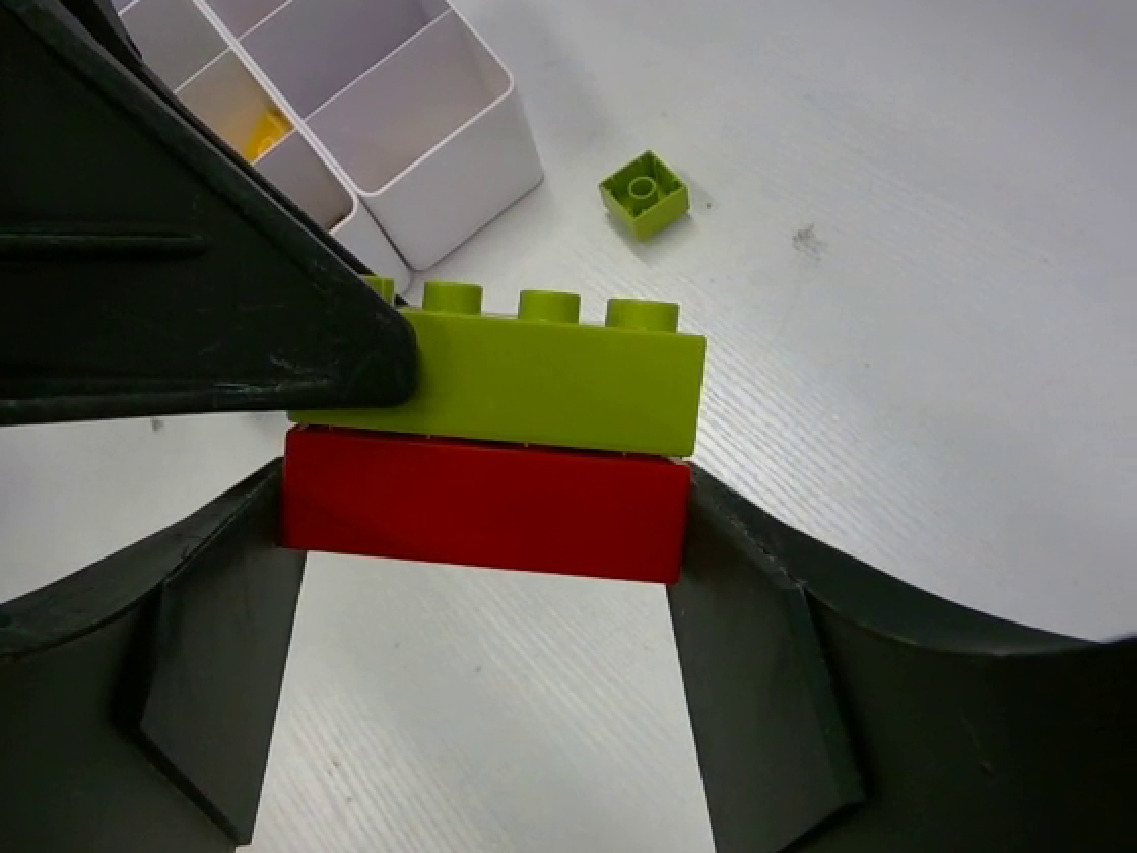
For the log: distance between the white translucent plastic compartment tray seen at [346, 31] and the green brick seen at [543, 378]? ~35.0 centimetres.
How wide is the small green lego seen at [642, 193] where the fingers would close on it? ~3.7 centimetres.
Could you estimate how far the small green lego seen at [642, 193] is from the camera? ~40.1 centimetres.
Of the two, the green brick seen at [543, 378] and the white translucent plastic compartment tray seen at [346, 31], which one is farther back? The white translucent plastic compartment tray.
